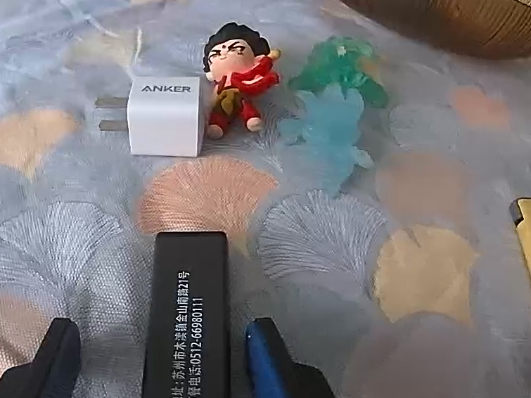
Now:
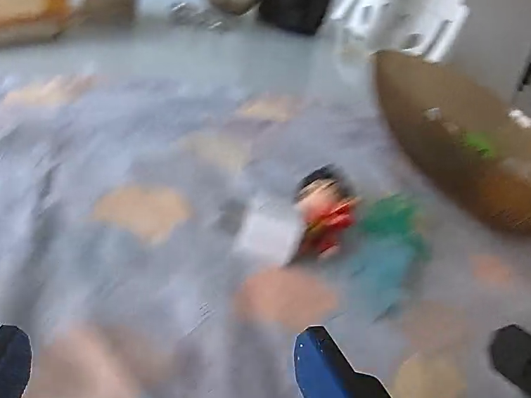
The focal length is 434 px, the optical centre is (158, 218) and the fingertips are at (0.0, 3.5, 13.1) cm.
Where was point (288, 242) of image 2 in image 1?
[195, 124]
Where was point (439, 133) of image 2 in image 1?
out of view
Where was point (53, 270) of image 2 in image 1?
out of view
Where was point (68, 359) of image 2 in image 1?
out of view
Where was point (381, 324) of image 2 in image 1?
[346, 197]
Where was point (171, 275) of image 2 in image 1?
[54, 204]
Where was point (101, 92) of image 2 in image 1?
out of view
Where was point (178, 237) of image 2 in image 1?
[61, 156]
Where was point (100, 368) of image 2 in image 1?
out of view
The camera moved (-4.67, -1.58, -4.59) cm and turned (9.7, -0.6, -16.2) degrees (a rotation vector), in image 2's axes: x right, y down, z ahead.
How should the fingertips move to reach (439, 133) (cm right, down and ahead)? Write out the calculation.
Same point in image 1: out of view, so can't triangulate
Estimated depth ≈ 25.0 cm
Right of the camera ≈ 19.5 cm
Down from the camera ≈ -5.9 cm
From the fingertips = (right, down, depth) - fingertips = (19.5, -5.9, 25.0) - (0.0, 3.5, 13.1) = (19.5, -9.4, 11.9) cm
Between the fingers? no
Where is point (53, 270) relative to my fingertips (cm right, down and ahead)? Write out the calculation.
Same point in image 1: out of view, so can't triangulate
Estimated depth ≈ 19.8 cm
Right of the camera = (x - centre x) * depth / focal length = (53 - 158) * 19.8 / 434 = -4.8 cm
Down from the camera = (y - centre y) * depth / focal length = (270 - 218) * 19.8 / 434 = 2.4 cm
From the fingertips = (right, down, depth) - fingertips = (-4.8, 2.4, 19.8) - (0.0, 3.5, 13.1) = (-4.8, -1.1, 6.7) cm
Between the fingers? no
